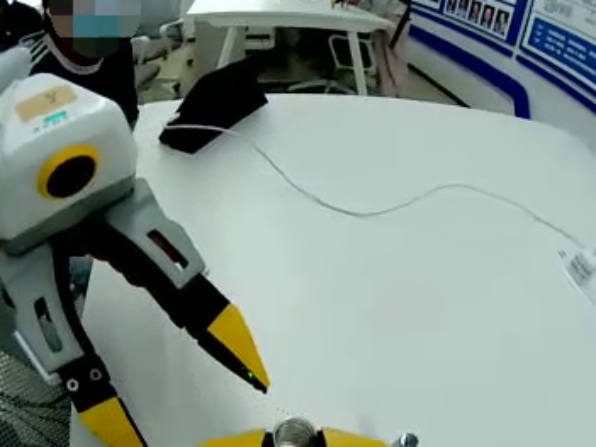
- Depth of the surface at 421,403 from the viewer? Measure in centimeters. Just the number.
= 24.9
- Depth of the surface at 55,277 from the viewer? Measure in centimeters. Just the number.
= 14.0
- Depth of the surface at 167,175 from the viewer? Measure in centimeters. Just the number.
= 45.0
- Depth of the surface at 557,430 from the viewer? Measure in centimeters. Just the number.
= 22.3
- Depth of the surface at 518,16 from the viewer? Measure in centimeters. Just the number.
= 203.0
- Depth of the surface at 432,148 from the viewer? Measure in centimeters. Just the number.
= 57.8
